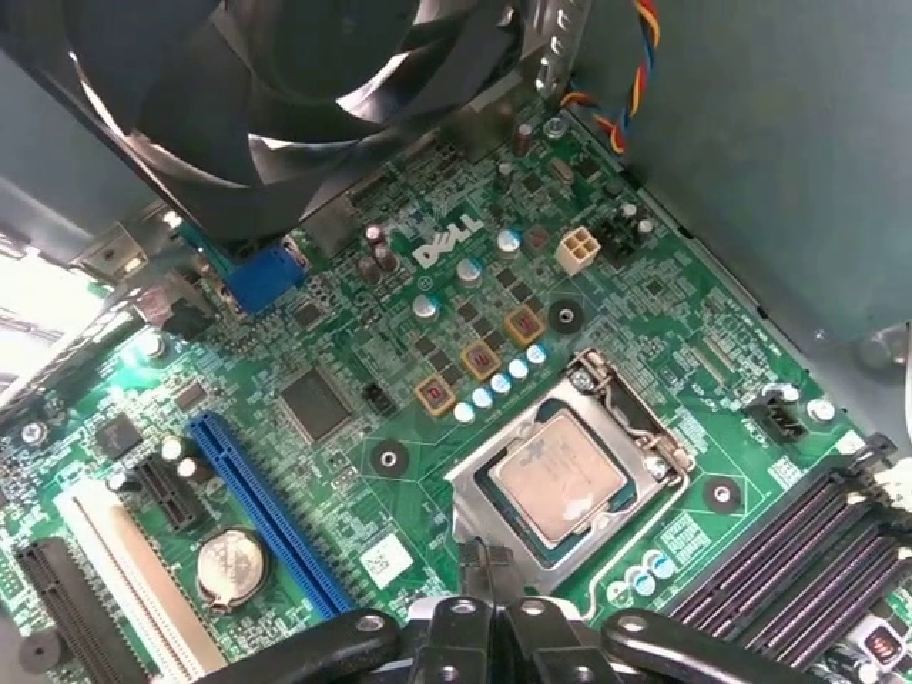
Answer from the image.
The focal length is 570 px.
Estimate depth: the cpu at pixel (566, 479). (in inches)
7 inches, roughly.

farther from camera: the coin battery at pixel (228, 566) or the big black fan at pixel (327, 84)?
The more distant is the coin battery.

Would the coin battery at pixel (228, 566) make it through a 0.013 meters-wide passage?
no

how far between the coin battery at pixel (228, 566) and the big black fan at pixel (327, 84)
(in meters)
Roughly 0.13 meters in a straight line.

